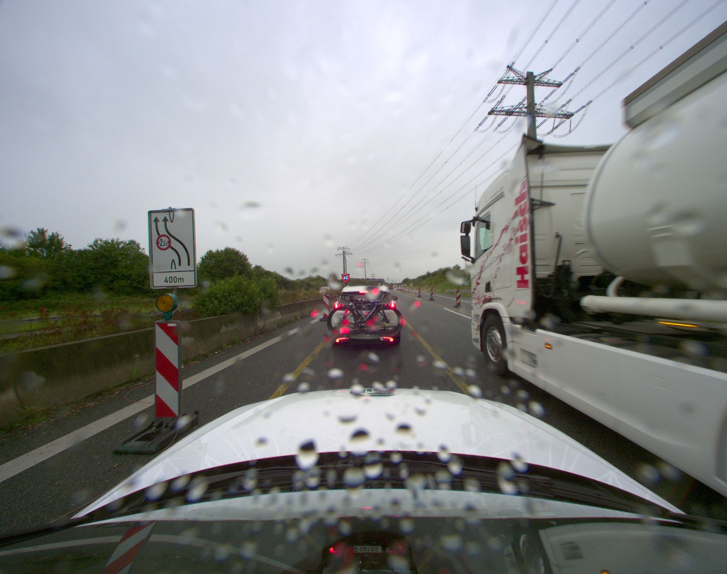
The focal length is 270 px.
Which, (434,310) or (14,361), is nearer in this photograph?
(14,361)

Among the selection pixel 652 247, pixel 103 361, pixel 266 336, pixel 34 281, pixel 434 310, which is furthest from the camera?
pixel 34 281

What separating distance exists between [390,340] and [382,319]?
701mm

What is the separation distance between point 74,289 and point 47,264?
4.78 meters

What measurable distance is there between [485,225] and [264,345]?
6.04 metres

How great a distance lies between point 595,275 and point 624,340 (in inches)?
30.4

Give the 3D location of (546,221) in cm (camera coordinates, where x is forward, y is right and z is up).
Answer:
(321, 210, 74)

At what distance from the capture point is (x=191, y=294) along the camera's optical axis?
2190 inches

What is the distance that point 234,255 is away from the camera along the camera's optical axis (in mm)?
65275

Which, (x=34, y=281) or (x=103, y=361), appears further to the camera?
(x=34, y=281)

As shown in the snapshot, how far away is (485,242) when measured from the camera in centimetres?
518

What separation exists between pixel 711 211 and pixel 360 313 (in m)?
5.14

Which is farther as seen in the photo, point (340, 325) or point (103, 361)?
point (340, 325)

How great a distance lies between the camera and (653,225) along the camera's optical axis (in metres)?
2.03

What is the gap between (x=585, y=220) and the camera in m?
3.39

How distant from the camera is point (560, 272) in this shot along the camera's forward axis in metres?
3.35

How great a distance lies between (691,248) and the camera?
189cm

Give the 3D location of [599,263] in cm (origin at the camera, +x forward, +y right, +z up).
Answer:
(332, 282, 26)

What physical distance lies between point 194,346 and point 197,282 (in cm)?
473

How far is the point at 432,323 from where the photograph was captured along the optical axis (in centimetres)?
1106

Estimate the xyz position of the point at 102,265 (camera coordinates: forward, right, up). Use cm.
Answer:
(4604, -4507, 329)

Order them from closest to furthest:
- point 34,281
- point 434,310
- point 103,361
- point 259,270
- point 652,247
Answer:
point 652,247, point 103,361, point 434,310, point 34,281, point 259,270

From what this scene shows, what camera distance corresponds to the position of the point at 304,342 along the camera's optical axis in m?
7.61
